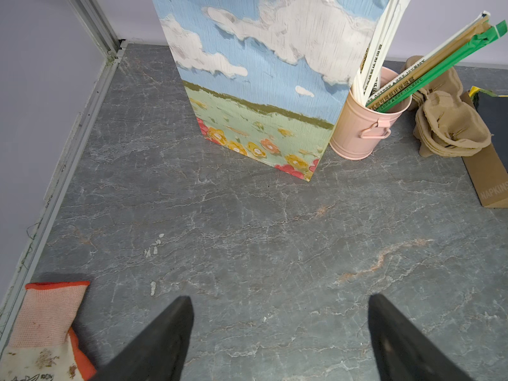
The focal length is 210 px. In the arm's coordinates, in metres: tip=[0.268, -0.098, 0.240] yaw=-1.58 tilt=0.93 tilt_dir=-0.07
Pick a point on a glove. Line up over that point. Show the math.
Glove: pixel (43, 326)
Where the gripper would land: (261, 304)
Offset right in the image: about -0.267 m
Offset up in the image: about -0.018 m
Image right, in the arm's axes = (cos(yaw), sin(yaw)) = (cos(-1.58), sin(-1.58)) = (-0.009, -1.000)
Image up, in the arm's axes = (-sin(yaw), cos(yaw)) = (1.000, -0.009)
Move = offset right * image right + offset up * image up = -0.267 * (-0.009, -1.000) + (-0.018) * (1.000, -0.009) = (-0.016, 0.267) m
Goal = tip + move = (0.268, -0.098) + (-0.016, 0.267) = (0.252, 0.169) m
Length of the move = sqrt((-0.016)^2 + 0.267^2) = 0.267 m
Lined up before moving (within 0.02 m)? 0.267 >= 0.02, so no
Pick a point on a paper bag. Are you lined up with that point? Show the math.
Paper bag: pixel (257, 83)
Where the gripper would land: (261, 304)
Offset right in the image: about -0.012 m
Offset up in the image: about 0.206 m
Image right, in the arm's axes = (cos(yaw), sin(yaw)) = (cos(-1.58), sin(-1.58)) = (-0.009, -1.000)
Image up, in the arm's axes = (-sin(yaw), cos(yaw)) = (1.000, -0.009)
Move = offset right * image right + offset up * image up = -0.012 * (-0.009, -1.000) + 0.206 * (1.000, -0.009) = (0.206, 0.010) m
Goal = tip + move = (0.268, -0.098) + (0.206, 0.010) = (0.474, -0.088) m
Length of the move = sqrt(0.206^2 + 0.010^2) = 0.206 m
Lined up (within 0.02 m)? 0.206 >= 0.02, so no
